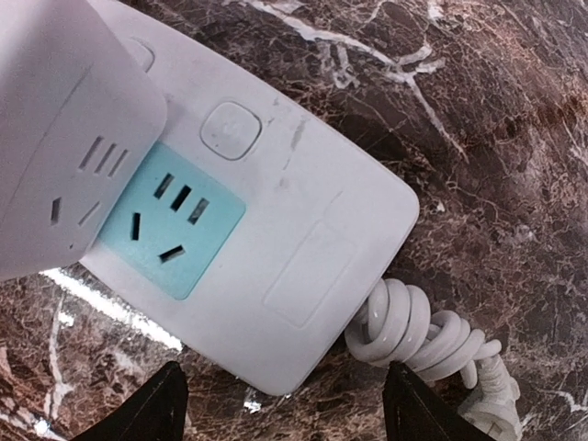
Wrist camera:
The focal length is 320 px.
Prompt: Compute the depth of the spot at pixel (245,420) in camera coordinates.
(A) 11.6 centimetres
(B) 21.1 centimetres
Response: A

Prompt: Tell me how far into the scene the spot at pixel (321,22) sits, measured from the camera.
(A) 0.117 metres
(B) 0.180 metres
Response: A

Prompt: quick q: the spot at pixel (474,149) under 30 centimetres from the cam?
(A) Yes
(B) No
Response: A

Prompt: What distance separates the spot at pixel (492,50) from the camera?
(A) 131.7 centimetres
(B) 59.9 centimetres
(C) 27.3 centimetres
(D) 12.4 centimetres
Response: D

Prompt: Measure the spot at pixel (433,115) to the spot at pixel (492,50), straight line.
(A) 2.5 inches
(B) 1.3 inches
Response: A

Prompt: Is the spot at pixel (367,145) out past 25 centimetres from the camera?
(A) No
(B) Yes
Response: A

